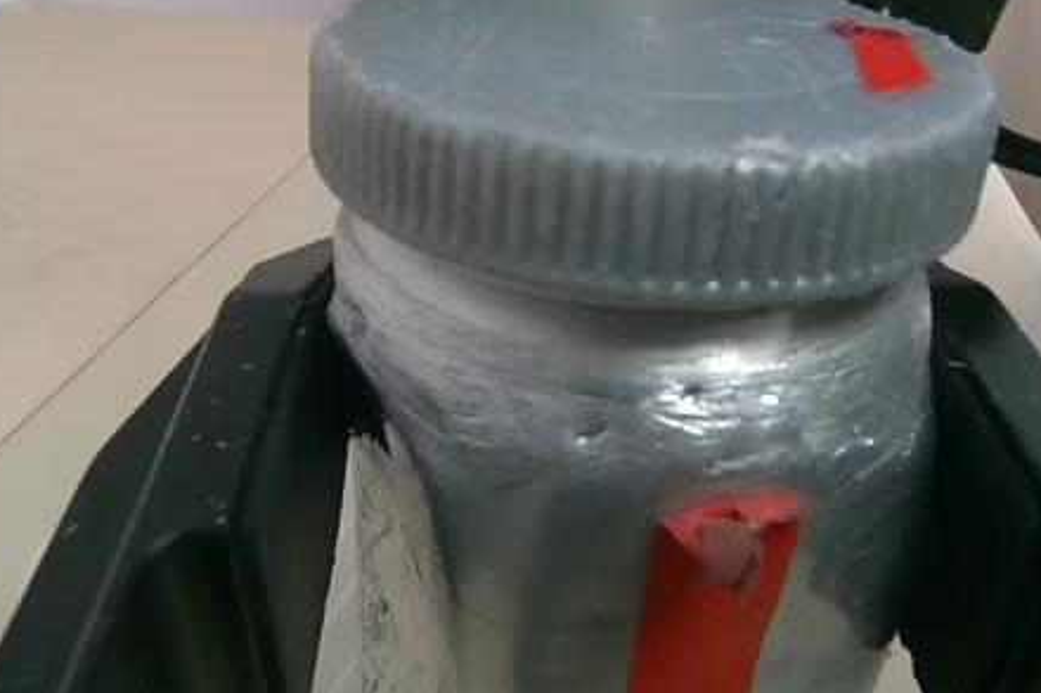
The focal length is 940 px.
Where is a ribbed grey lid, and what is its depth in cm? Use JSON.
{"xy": [606, 135], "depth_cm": 5.6}
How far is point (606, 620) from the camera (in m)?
0.067
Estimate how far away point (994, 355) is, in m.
0.071
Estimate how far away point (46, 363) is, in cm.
34.0
